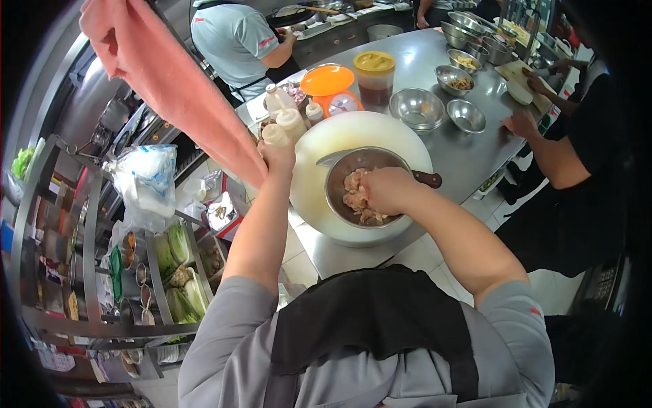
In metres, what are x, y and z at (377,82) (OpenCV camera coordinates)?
(0.188, -0.403, 0.561)

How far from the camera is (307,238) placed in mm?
573

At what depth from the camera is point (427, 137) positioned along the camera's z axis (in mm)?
609

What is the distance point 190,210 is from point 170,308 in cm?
74.6

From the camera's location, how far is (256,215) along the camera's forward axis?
0.354m

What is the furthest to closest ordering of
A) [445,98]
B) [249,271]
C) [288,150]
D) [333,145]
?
[445,98] > [333,145] > [288,150] > [249,271]

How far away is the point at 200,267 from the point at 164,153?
1.984 ft

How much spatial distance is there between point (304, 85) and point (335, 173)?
34.5 cm

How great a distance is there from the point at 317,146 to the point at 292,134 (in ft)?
0.241

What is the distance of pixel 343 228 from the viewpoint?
442 mm

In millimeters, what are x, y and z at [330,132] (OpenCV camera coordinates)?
(29, -200, 523)

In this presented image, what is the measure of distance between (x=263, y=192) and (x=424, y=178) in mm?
339

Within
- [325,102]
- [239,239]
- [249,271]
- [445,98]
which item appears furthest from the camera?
[445,98]

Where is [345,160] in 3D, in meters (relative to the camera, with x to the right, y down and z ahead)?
(0.059, -0.105, 0.447)

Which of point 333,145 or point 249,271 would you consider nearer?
point 249,271

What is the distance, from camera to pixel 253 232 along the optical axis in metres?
0.338

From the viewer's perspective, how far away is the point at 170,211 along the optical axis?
2.624 ft

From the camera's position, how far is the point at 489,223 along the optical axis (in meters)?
1.099

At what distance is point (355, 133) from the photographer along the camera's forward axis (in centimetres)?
50.3

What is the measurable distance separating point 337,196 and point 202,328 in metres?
0.343

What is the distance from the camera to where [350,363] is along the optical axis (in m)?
0.161

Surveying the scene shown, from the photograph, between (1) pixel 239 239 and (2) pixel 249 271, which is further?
(1) pixel 239 239
